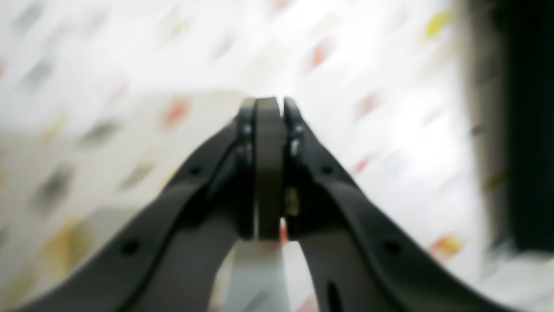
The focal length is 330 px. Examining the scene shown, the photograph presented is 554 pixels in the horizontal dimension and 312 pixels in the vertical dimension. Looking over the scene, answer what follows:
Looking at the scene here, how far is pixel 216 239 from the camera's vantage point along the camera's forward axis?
0.304 feet

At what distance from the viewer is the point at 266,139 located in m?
0.10

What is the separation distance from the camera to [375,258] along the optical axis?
6.3 centimetres

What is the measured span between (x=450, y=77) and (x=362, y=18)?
4.2cm

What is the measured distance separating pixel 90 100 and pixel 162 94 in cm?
2.5

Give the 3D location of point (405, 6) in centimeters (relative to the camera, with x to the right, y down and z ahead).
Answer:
(4.9, -5.8, 12.7)

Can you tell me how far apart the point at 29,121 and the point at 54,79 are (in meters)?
0.02

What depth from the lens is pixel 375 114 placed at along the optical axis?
0.13 metres

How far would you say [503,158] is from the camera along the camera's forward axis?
139 mm

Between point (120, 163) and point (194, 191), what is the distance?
5.3 centimetres

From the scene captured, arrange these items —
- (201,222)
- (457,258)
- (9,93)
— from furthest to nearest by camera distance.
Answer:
1. (457,258)
2. (9,93)
3. (201,222)

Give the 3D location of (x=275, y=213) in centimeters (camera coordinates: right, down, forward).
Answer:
(0.0, 1.7, 10.0)

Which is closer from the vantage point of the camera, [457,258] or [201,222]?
[201,222]

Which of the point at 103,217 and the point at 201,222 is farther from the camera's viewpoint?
the point at 103,217

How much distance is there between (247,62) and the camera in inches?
4.76

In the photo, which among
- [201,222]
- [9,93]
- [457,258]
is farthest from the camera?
[457,258]

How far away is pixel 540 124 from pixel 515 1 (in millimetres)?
51

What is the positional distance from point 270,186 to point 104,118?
66 millimetres

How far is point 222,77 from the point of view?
0.394 ft

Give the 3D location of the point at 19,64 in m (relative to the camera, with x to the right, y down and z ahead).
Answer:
(-0.089, -0.032, 0.110)

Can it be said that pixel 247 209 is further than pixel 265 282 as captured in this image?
No

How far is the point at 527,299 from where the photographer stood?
0.481 ft

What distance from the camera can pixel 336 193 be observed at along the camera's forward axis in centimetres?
8.1
